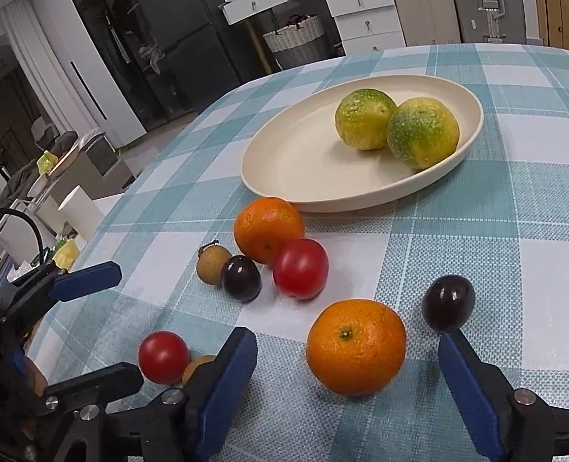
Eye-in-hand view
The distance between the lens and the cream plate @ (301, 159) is 275 mm.
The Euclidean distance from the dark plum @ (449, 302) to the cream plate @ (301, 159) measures 193 mm.
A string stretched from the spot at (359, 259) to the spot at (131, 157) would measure 3303 mm.
